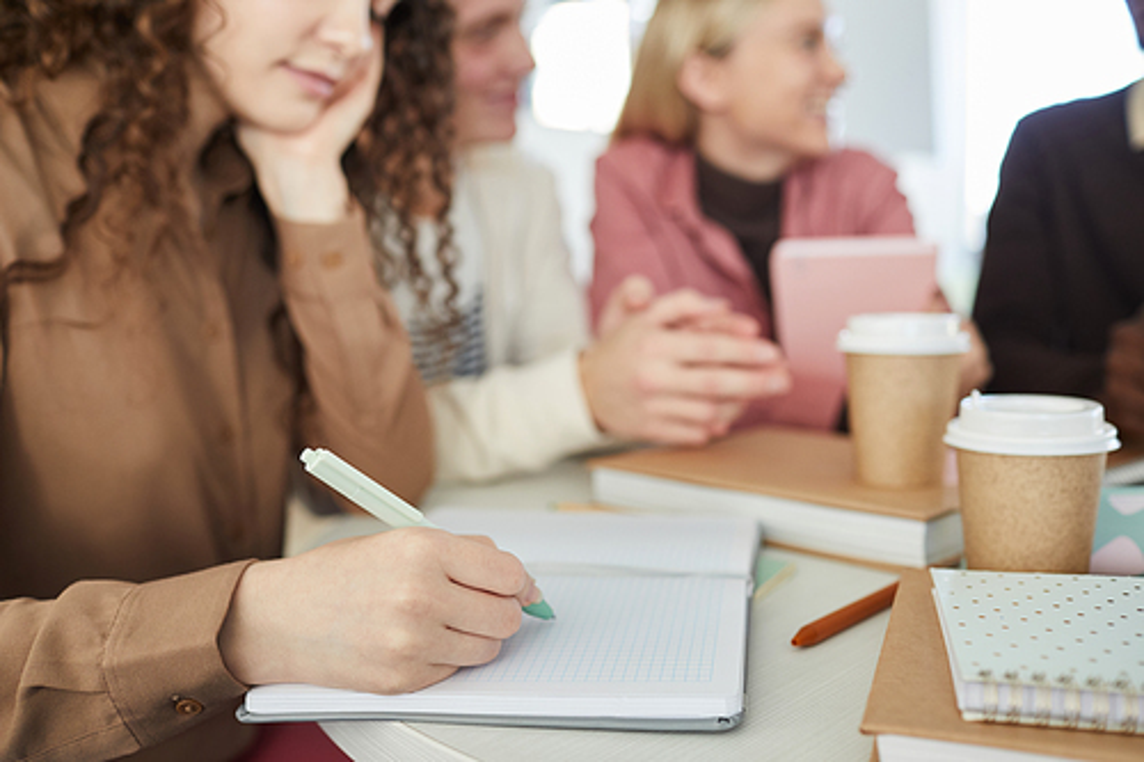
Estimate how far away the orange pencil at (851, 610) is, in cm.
54.8
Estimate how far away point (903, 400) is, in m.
0.709
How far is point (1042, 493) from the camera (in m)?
0.535
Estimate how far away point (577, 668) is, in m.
0.486
